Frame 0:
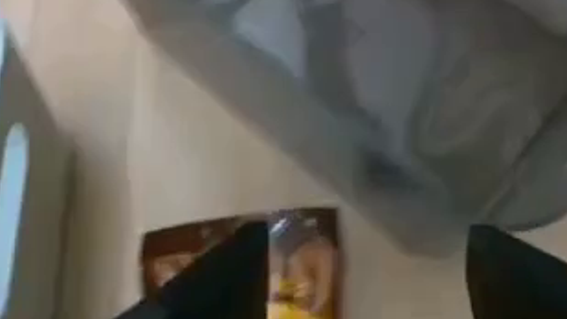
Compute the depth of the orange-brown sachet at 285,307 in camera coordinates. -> 0.20 m.
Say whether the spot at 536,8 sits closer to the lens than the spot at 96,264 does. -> Nope.
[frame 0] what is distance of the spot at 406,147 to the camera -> 0.24 m.
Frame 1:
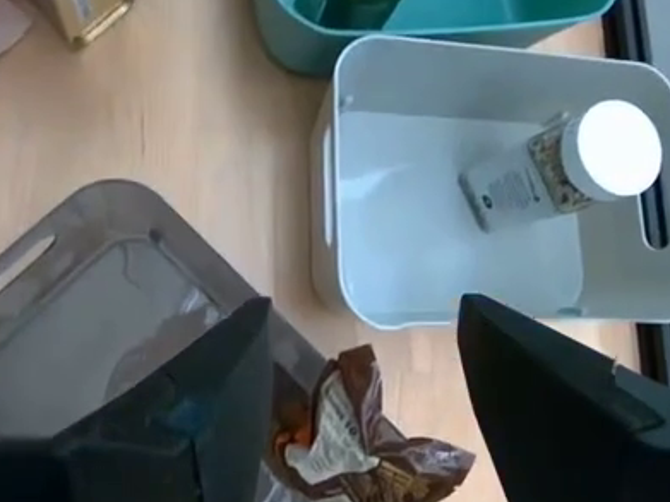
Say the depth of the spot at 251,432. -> 0.09 m.
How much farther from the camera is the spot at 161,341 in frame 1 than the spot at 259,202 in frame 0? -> 0.06 m.
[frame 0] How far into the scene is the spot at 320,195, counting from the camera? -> 0.24 m.
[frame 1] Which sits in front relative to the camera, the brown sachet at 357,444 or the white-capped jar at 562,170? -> The brown sachet.
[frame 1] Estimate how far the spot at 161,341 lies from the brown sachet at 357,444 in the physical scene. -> 0.12 m.
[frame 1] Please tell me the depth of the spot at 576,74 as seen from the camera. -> 0.31 m.
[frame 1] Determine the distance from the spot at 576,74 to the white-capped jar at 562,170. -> 0.08 m.
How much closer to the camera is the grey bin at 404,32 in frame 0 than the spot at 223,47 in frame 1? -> 0.06 m.
